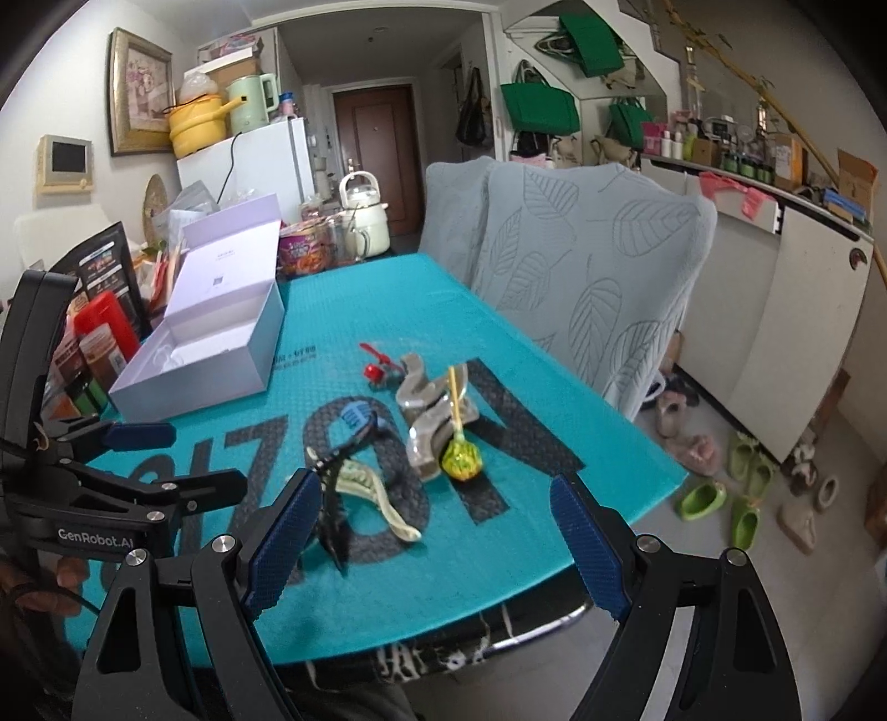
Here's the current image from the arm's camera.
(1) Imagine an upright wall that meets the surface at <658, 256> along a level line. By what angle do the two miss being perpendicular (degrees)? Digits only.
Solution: 72
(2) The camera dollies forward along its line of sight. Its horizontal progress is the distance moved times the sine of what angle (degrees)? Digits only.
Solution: 56
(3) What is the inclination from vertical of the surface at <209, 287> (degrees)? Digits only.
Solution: 68
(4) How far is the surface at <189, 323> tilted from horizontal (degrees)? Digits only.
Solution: 88
